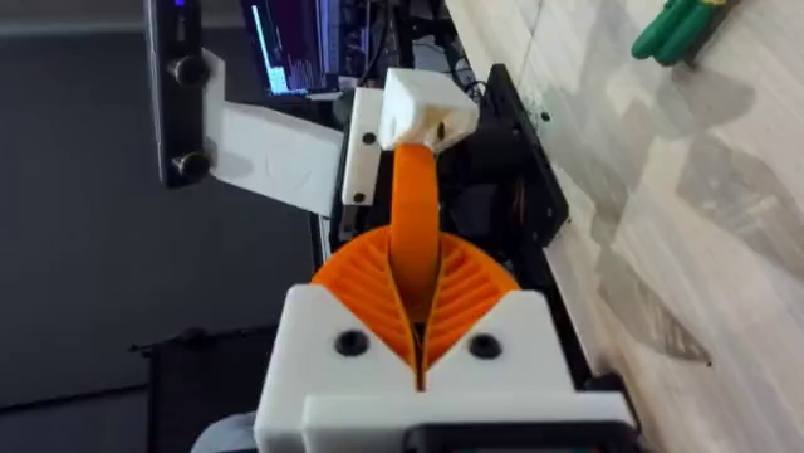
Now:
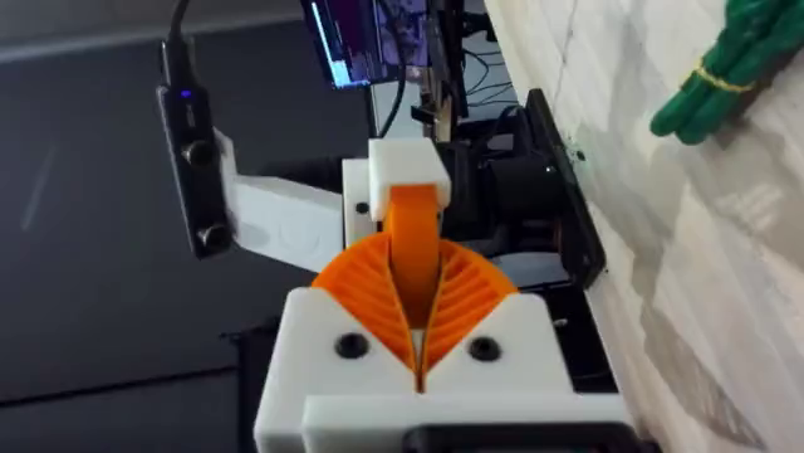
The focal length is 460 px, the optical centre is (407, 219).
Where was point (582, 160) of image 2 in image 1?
[546, 121]
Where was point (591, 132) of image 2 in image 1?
[558, 93]
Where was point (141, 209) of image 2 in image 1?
[42, 210]
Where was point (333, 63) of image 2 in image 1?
[271, 69]
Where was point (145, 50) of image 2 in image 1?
[57, 40]
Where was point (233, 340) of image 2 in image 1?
[145, 353]
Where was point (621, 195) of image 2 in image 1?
[587, 144]
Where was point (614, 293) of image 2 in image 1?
[575, 241]
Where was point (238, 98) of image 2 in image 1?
hidden
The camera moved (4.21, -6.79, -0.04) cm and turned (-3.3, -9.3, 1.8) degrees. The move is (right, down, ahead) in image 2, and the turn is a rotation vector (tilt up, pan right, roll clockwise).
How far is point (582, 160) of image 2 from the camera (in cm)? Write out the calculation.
In image 1: (546, 121)
Lens distortion: small
With the camera's turn undone = (546, 121) rotated by (3.3, 9.3, -1.8) degrees = (631, 79)
Parallax in y = 79 − 160 = -81 px
Pixels from centre = 79 − 219 = -140 px
Depth = (focal length × move down − pixels from centre × move ahead) ÷ parallax = (460 × (-6.79) − (-140) × (-0.04)) ÷ (-81) = (-3123.4 − 5.6) ÷ (-81) = -3129 ÷ (-81) = 38.6 cm
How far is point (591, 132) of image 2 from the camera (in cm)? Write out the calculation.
In image 1: (558, 93)
Lens distortion: small
With the camera's turn undone = (558, 93) rotated by (3.3, 9.3, -1.8) degrees = (645, 47)
Parallax in y = 47 − 132 = -85 px
Pixels from centre = 47 − 219 = -172 px
Depth = (focal length × move down − pixels from centre × move ahead) ÷ parallax = (460 × (-6.79) − (-172) × (-0.04)) ÷ (-85) = (-3123.4 − 6.88) ÷ (-85) = -3130.28 ÷ (-85) = 36.8 cm
